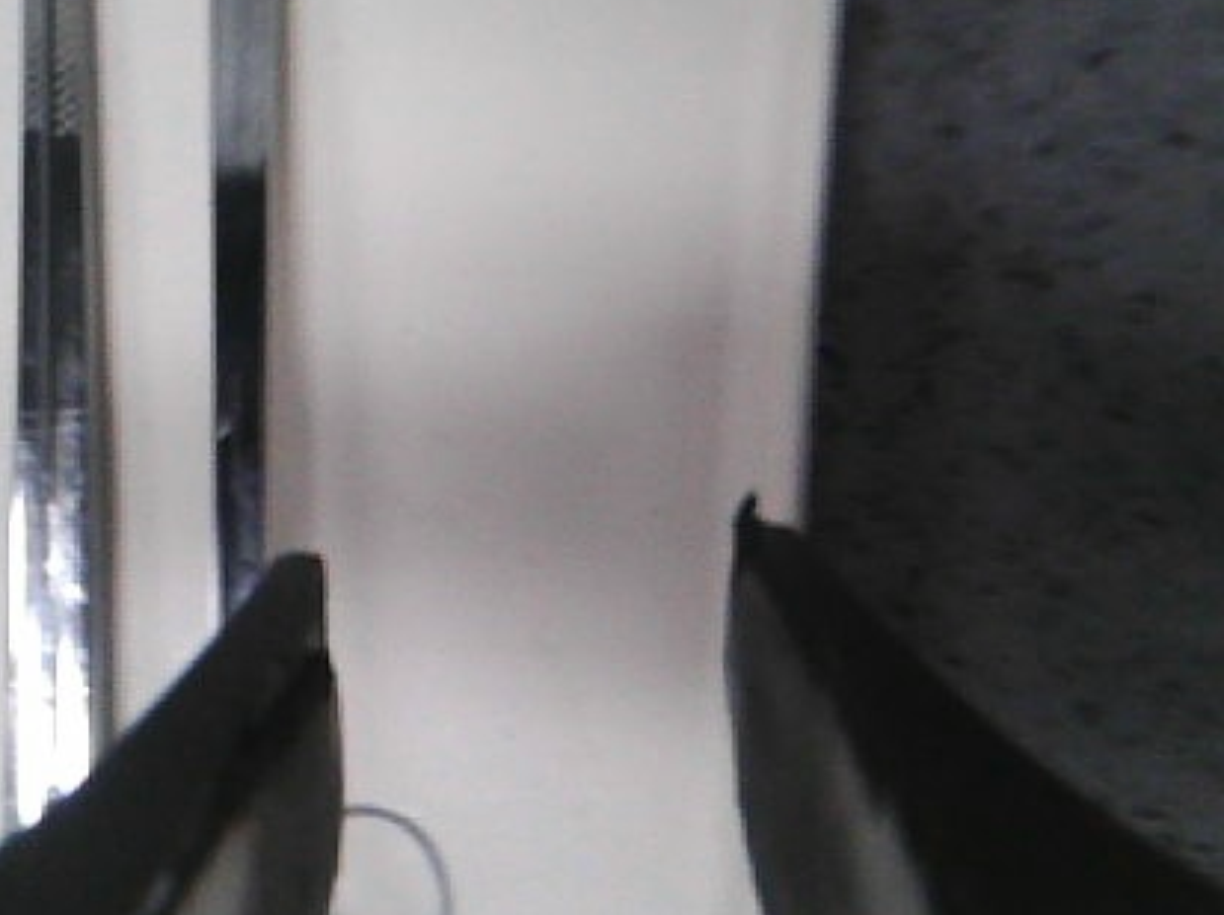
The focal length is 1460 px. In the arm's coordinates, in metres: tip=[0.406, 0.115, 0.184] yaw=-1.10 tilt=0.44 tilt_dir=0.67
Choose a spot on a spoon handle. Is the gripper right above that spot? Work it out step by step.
Spoon handle: pixel (244, 167)
Spot straight below the gripper: (588, 538)
Gap right in the picture ≈ -0.042 m
Gap up in the picture ≈ 0.047 m
Picture right, in the arm's axes = (cos(yaw), sin(yaw)) = (cos(-1.10), sin(-1.10)) = (0.454, -0.891)
Picture up, in the arm's axes = (-sin(yaw), cos(yaw)) = (0.891, 0.454)
Move = gap right × picture right + gap up × picture up = -0.042 × (0.454, -0.891) + 0.047 × (0.891, 0.454) = (0.023, 0.059) m
Goal = tip + move = (0.406, 0.115) + (0.023, 0.059) = (0.429, 0.174) m
Distance to move = √(0.023² + 0.059²) = 0.063 m
Lined up (within 0.02 m)? 0.063 ≥ 0.02, so no
